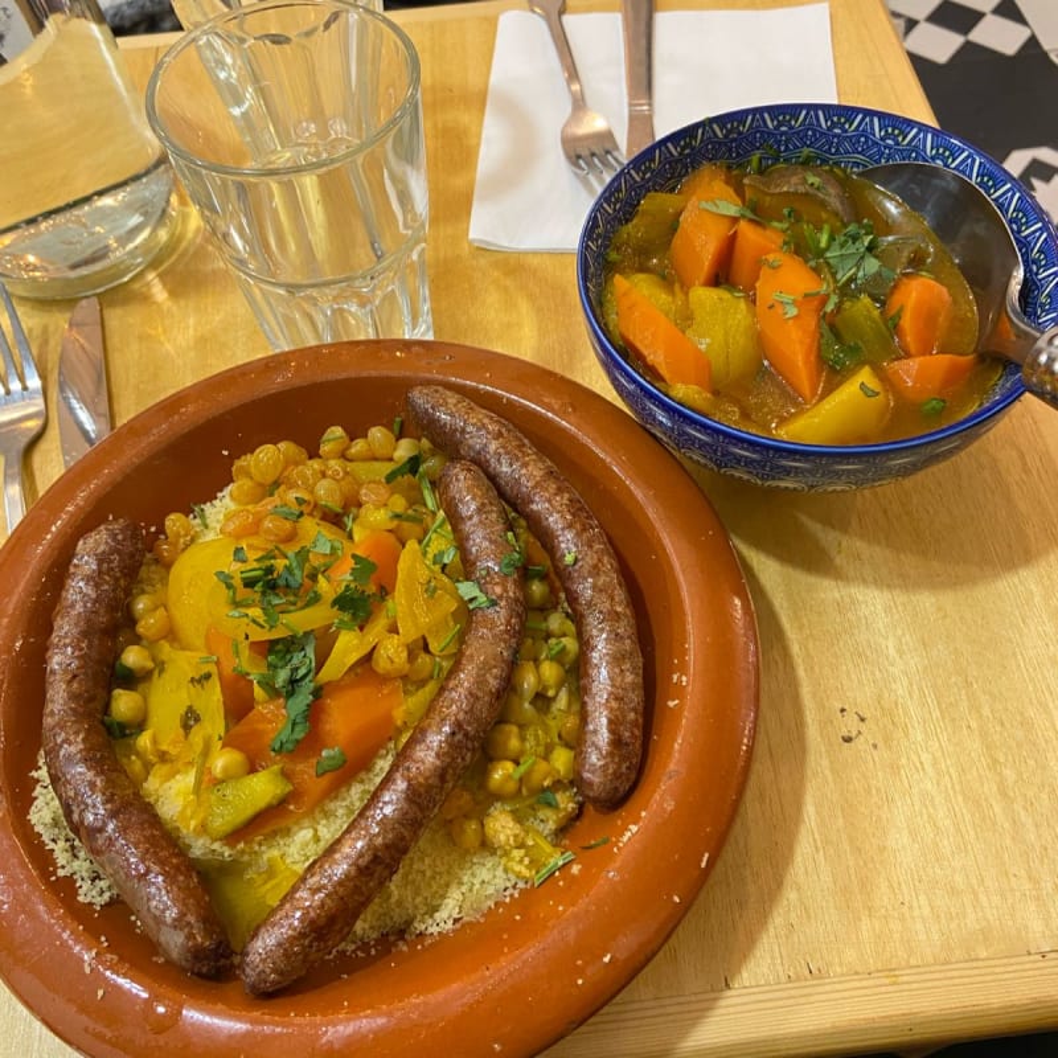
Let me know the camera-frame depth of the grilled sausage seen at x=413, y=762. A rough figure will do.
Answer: It's 43 centimeters away.
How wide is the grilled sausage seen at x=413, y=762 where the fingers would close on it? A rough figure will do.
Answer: Maybe 2 centimeters.
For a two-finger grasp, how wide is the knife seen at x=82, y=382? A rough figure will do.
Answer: Just about 2 centimeters.
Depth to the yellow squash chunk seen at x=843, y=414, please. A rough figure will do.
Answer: I'd estimate 48 centimeters.
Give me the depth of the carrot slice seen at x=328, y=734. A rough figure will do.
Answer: The depth is 46 centimeters.
